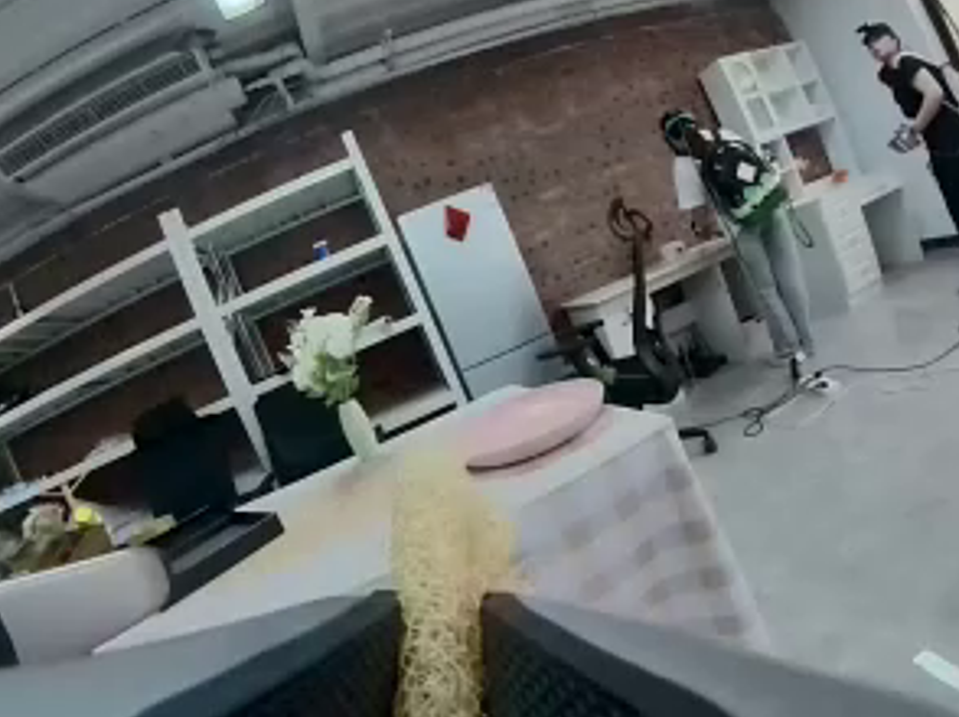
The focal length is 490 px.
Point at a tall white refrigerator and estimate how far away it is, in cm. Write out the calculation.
Location: (461, 239)
Endpoints: (436, 313), (529, 276)
Span in pixels = √((529 − 436)² + (313 − 276)²) = 100 px
True span ≈ 51.8 cm
Distance = focal length × true span ÷ span in pixels = 490 × 51.8 ÷ 100 = 253.8 cm
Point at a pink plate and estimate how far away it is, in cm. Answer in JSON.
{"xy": [562, 418], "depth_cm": 63.5}
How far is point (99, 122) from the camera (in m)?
2.091
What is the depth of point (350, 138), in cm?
230.1
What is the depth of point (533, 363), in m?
2.486
